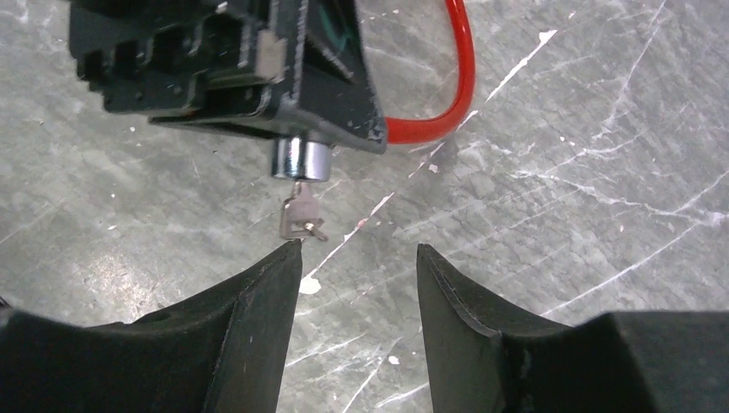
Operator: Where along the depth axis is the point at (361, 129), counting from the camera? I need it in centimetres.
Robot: 14.4 cm
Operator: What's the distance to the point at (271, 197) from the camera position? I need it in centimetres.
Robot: 25.5 cm
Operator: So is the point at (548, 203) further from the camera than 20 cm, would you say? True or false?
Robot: true
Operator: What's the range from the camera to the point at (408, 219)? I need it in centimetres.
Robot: 27.6 cm
